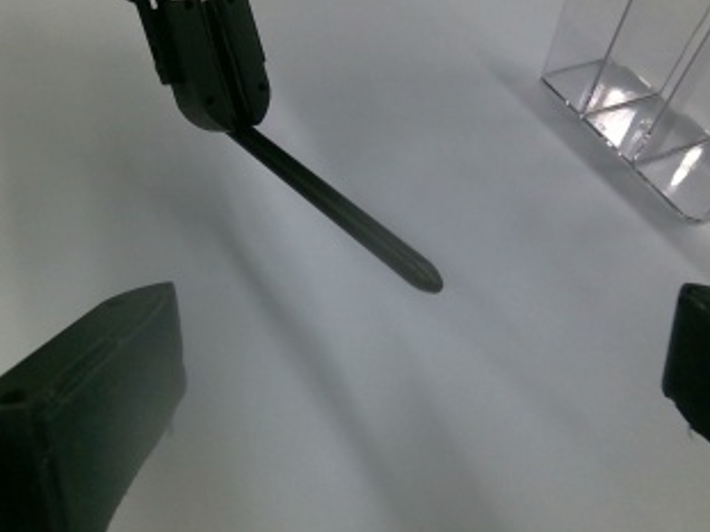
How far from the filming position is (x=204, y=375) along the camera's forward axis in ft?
0.607

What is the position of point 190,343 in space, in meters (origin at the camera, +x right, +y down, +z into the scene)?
(-0.063, 0.030, 0.193)

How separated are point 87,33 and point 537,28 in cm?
28.8

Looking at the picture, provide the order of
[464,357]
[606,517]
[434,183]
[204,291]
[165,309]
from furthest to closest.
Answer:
[434,183] → [204,291] → [464,357] → [606,517] → [165,309]

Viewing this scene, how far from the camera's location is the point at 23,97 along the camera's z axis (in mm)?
282

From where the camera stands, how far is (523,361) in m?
0.184

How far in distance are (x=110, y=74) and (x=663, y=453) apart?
1.080 ft

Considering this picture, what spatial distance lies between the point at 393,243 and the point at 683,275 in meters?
0.154

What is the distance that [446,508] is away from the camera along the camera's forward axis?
156 millimetres

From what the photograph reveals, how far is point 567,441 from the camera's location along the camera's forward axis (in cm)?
16.6

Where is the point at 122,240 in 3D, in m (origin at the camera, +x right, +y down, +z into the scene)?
(-0.102, -0.011, 0.222)

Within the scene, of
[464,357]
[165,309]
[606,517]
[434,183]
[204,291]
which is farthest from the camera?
[434,183]

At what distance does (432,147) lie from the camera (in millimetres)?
253

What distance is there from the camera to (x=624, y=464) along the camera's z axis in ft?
0.530

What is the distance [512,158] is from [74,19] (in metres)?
0.294

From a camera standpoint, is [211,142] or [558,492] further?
[211,142]

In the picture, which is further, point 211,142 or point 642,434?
point 211,142

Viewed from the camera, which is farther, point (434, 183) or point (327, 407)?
point (434, 183)

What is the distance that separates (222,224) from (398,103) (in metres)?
0.120

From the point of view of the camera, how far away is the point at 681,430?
6.58 inches

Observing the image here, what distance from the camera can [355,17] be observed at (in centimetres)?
32.7

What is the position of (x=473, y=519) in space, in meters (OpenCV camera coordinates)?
(0.037, 0.080, 0.154)

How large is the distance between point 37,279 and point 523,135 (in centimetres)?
23.8
